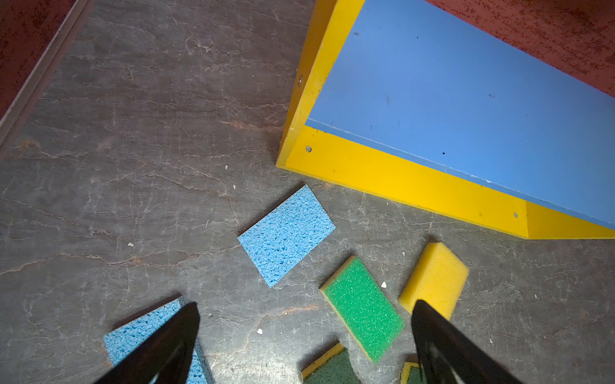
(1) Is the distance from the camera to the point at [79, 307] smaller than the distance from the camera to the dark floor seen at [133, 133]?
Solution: yes
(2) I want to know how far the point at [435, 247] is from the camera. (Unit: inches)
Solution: 13.6
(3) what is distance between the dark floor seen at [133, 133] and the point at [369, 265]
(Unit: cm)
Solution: 37.7
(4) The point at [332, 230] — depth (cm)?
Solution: 31.8
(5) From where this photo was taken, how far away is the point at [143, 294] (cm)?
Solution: 25.6
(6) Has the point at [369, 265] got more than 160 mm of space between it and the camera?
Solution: yes
